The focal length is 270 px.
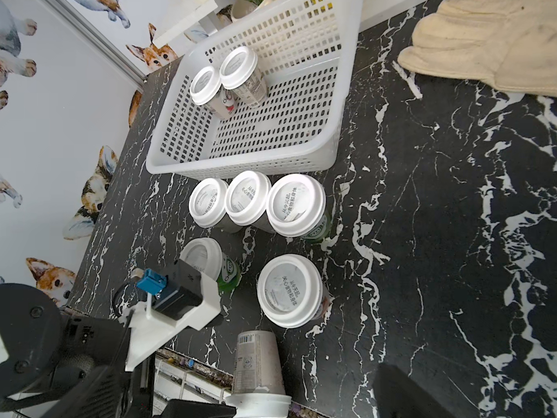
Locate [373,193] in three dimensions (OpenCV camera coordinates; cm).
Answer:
(11.7, -1.7, 36.4)

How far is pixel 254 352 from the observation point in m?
0.303

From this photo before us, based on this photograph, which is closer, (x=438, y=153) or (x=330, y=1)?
(x=438, y=153)

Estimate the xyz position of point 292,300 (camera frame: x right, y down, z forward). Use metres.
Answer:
(0.013, 0.088, 0.282)

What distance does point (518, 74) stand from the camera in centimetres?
33.3

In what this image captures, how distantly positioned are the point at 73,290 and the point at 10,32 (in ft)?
2.057

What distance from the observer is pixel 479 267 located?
0.288 m

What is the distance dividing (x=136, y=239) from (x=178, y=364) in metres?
0.276

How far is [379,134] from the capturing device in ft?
1.283

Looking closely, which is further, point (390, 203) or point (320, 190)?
point (390, 203)

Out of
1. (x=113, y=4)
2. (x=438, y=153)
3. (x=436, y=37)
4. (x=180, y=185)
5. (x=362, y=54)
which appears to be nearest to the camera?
(x=438, y=153)

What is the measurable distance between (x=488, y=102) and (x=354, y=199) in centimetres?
17.0

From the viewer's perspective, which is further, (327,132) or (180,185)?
(180,185)

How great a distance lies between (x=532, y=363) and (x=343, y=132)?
0.304 metres

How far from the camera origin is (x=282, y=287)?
0.957 ft

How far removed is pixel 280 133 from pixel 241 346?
31.5 centimetres

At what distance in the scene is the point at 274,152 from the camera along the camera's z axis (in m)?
0.328

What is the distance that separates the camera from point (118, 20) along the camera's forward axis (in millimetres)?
778

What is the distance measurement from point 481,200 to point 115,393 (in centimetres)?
35.0

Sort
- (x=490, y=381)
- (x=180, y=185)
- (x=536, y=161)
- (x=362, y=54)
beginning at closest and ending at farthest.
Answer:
(x=490, y=381) → (x=536, y=161) → (x=362, y=54) → (x=180, y=185)

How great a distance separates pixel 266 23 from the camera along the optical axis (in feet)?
1.519

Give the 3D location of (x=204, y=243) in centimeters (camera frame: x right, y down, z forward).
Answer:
(-10.3, 4.4, 36.4)

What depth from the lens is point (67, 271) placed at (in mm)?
701
